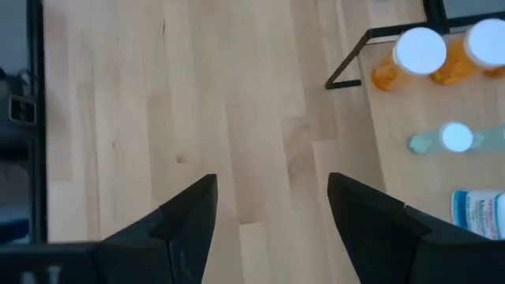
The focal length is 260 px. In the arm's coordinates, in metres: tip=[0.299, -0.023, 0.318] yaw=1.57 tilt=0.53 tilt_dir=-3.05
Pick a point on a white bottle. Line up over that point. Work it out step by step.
White bottle: pixel (477, 205)
Going straight down, the gripper lands at: (269, 185)
Error right in the picture ≈ 0.198 m
Error up in the picture ≈ -0.020 m
Picture right, in the arm's axes = (cos(yaw), sin(yaw)) = (cos(1.57), sin(1.57)) = (0.001, 1.000)
Picture up, in the arm's axes = (-sin(yaw), cos(yaw)) = (-1.000, 0.001)
Move = error right · picture right + error up · picture up = 0.198 · (0.001, 1.000) + (-0.020) · (-1.000, 0.001) = (0.020, 0.198) m
New position = tip + move = (0.299, -0.023) + (0.020, 0.198) = (0.319, 0.175) m
Length of the move = √(0.020² + 0.198²) = 0.199 m
Lined up already (within 0.02 m)? 0.199 ≥ 0.02, so no
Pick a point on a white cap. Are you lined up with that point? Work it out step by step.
White cap: pixel (420, 51)
Going straight down, the gripper lands at: (269, 185)
Error right in the picture ≈ 0.138 m
Error up in the picture ≈ 0.121 m
Picture right, in the arm's axes = (cos(yaw), sin(yaw)) = (cos(1.57), sin(1.57)) = (0.001, 1.000)
Picture up, in the arm's axes = (-sin(yaw), cos(yaw)) = (-1.000, 0.001)
Move = error right · picture right + error up · picture up = 0.138 · (0.001, 1.000) + 0.121 · (-1.000, 0.001) = (-0.121, 0.138) m
New position = tip + move = (0.299, -0.023) + (-0.121, 0.138) = (0.178, 0.115) m
Length of the move = √((-0.121)² + 0.138²) = 0.184 m
Lined up (within 0.02 m)? 0.184 ≥ 0.02, so no
